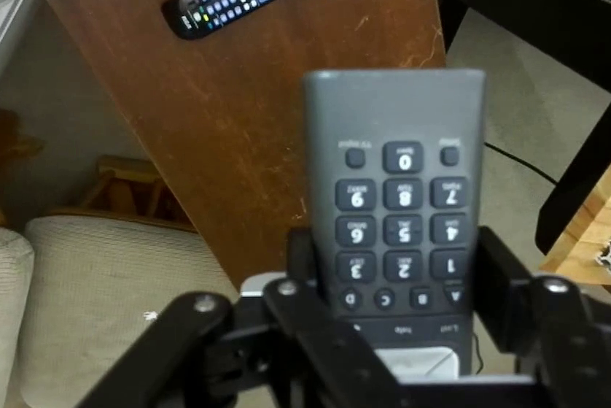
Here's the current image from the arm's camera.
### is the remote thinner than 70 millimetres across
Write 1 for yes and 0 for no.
1

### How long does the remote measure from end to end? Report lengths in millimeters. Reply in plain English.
Tip to tip, the remote measures about 78 millimetres.

